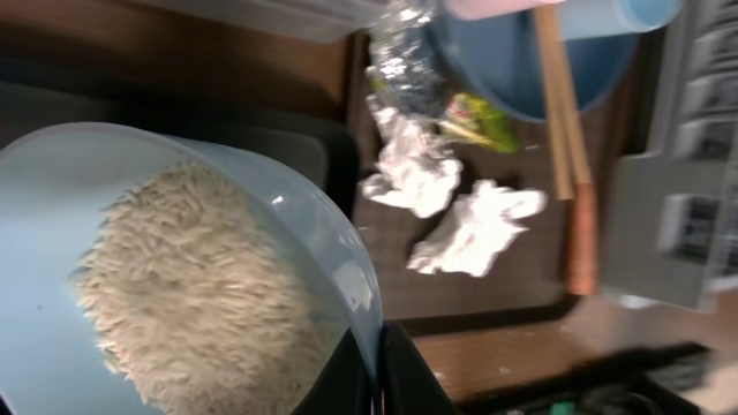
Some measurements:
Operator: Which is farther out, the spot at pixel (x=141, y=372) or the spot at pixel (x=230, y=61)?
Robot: the spot at pixel (x=230, y=61)
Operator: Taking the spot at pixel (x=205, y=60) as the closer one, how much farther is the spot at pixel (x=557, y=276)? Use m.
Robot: about 0.168 meters
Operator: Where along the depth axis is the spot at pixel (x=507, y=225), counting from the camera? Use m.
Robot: about 0.318 meters
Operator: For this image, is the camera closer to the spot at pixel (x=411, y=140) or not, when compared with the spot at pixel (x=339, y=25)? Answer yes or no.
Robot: no
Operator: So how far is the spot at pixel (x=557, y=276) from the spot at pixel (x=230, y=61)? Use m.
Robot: about 0.369 meters
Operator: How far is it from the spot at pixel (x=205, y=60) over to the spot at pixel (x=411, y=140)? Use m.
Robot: about 0.141 meters
